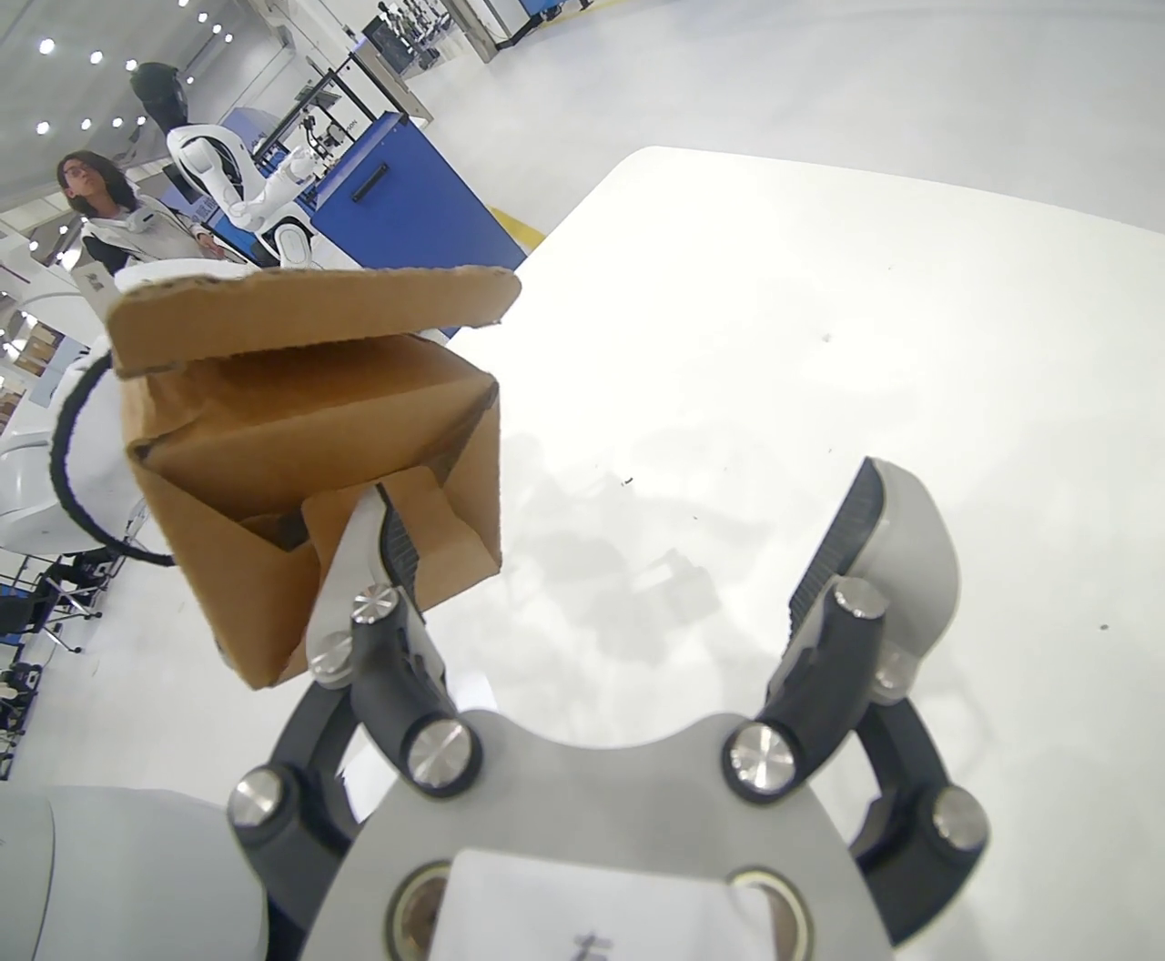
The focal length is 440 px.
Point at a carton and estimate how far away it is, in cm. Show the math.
Pixel: (300, 428)
Endpoints: (140, 489), (500, 461)
Span in the image = √((500 − 140)² + (489 − 461)²) = 361 px
Actual span ≈ 9.0 cm
Distance from the camera = focal length × actual span / span in the image = 440 × 9.0 / 361 = 11.0 cm
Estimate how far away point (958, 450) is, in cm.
27.7
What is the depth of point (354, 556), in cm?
9.5
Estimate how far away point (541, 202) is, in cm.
244.9
